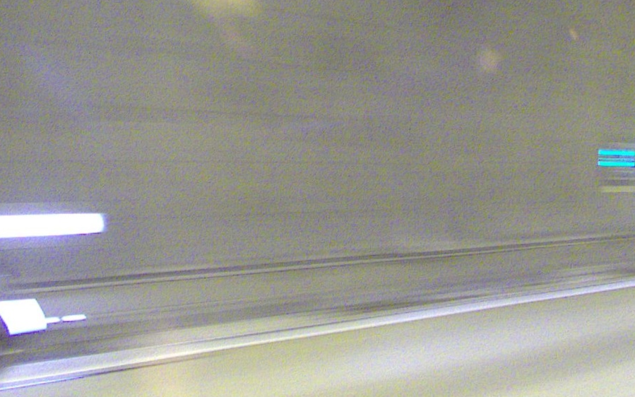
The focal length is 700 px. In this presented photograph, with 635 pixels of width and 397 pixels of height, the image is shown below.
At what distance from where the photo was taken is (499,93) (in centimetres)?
1009

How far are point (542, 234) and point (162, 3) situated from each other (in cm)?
704

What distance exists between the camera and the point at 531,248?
1006 centimetres

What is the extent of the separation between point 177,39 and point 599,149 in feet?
25.6

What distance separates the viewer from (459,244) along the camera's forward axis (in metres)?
9.86

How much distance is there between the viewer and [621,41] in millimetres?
12035

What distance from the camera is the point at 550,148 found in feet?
36.2

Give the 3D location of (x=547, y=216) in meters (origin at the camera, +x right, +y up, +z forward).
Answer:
(3.42, -0.24, 11.17)

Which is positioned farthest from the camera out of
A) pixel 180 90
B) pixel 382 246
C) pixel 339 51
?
pixel 382 246

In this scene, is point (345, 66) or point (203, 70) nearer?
point (203, 70)

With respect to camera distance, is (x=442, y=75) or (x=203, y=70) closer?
(x=203, y=70)

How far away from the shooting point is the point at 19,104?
590 cm

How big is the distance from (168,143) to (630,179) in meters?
8.86

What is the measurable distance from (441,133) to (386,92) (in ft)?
3.95

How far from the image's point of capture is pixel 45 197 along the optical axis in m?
6.16

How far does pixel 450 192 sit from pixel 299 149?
8.54 feet

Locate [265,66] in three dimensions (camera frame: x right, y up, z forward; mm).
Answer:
(-586, 1392, 7563)

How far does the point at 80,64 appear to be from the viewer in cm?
623

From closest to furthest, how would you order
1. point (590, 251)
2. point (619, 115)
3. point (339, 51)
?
point (339, 51), point (590, 251), point (619, 115)

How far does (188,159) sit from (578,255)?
18.6 feet

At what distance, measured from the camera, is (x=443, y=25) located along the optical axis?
9293 millimetres

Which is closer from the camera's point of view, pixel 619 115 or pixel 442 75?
pixel 442 75

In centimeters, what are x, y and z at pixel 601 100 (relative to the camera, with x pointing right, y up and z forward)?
(447, 153, 1176)
